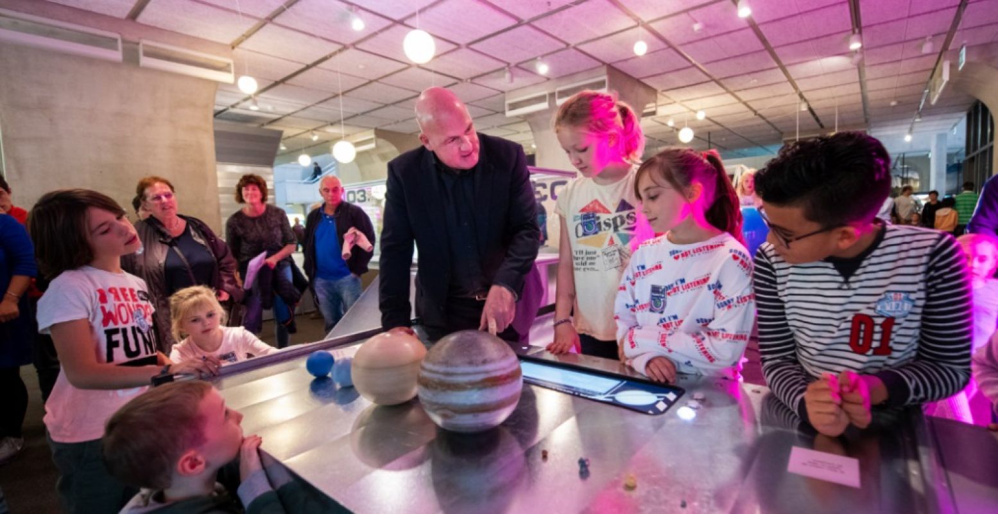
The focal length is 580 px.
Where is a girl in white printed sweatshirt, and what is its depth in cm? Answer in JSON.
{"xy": [686, 272], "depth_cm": 146.8}
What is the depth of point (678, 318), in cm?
145.5
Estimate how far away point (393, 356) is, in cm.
115.0
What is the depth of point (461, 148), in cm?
169.9
